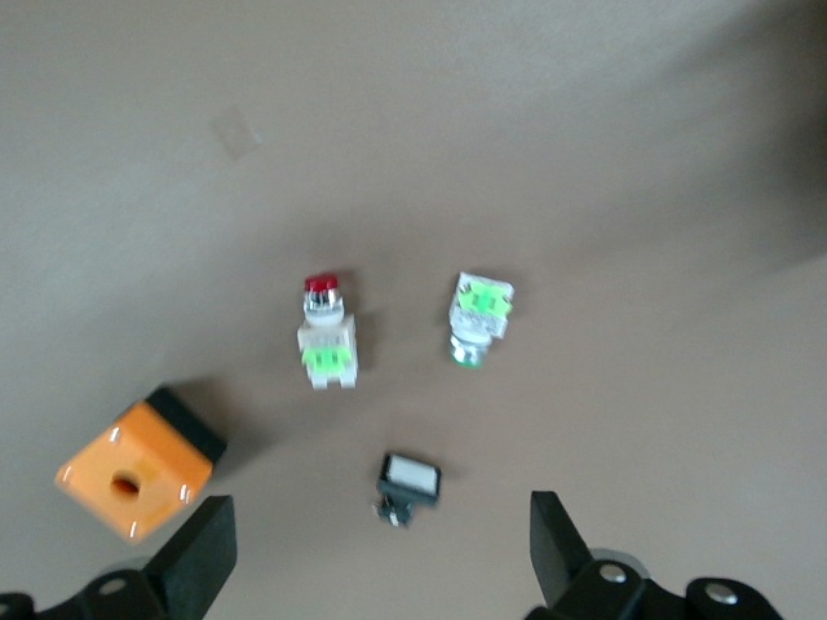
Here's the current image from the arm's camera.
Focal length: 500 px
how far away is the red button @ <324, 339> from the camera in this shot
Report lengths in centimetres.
35.7cm.
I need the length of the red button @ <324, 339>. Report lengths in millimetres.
82mm.
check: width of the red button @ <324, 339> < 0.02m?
No.
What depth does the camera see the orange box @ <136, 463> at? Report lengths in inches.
13.9in.
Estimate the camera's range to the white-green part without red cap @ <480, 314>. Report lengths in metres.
0.346m.
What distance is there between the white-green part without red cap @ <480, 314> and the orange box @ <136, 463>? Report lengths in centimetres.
26.6cm.
